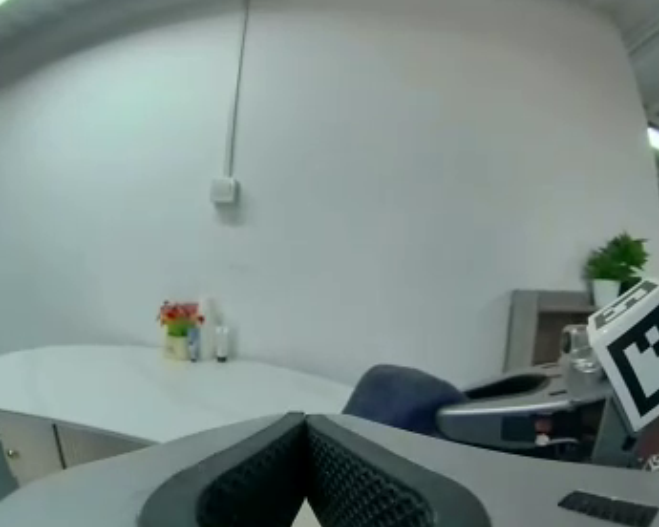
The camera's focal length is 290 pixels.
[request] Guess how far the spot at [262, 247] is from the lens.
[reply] 37.6in.
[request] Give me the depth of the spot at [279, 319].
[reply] 37.4in.
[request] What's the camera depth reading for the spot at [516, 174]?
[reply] 37.8in.
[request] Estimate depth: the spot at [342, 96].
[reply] 38.2in.
